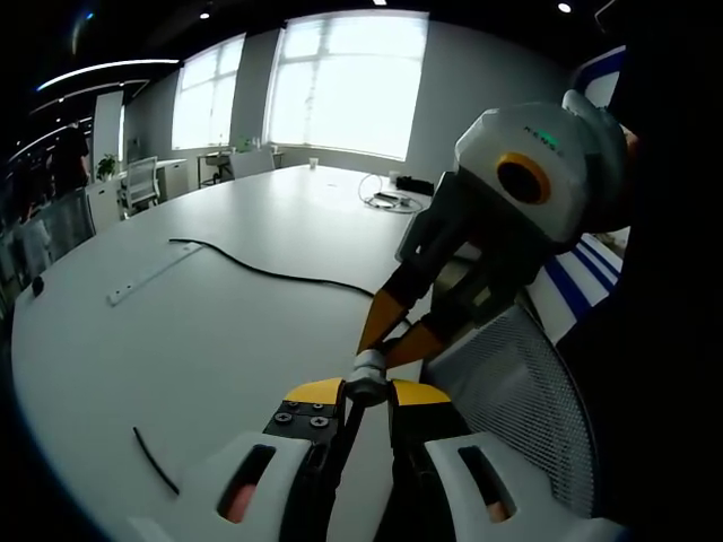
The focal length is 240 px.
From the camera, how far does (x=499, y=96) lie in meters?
1.475

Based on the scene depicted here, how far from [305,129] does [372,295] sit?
8.488ft

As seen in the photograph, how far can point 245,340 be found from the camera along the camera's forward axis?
316mm

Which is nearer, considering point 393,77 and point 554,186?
point 554,186

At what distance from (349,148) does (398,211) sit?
1689 millimetres

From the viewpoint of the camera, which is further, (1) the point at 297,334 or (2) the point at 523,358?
(1) the point at 297,334

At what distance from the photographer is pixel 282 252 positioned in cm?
55.4

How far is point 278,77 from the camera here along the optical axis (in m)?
2.042

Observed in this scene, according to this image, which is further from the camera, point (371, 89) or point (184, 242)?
point (371, 89)

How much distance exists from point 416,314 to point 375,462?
279 mm

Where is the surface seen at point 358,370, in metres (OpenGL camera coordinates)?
(-0.004, -0.050, -0.115)

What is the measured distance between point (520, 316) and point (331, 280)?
1.173 ft

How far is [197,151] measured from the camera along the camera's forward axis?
9.152 feet

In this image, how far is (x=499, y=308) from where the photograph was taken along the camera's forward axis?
12.7 cm

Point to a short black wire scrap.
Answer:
[153,461]

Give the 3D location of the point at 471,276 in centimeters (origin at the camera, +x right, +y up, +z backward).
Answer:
(6.3, -0.2, -13.4)

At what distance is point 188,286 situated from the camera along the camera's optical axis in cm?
38.3

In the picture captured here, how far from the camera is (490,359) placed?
240mm
